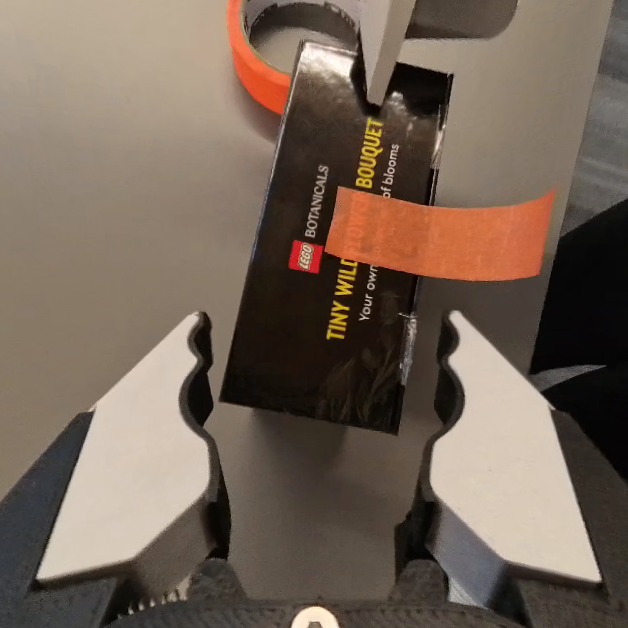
<question>depth from camera for the point at (501, 333)</question>
<answer>250 millimeters</answer>
<question>I'd like to know how much farther the point at (243, 466) is than the point at (431, 614) from where the camera is.</question>
<answer>180 millimeters</answer>
<question>closer to camera: the point at (96, 235) or the point at (157, 489)?</question>
<answer>the point at (157, 489)</answer>
<question>Tell me the distance from the viewpoint to the point at (385, 263).</question>
<answer>140 millimeters</answer>
<question>What's the distance from my viewpoint to the point at (534, 535)?</question>
<answer>60 millimeters</answer>
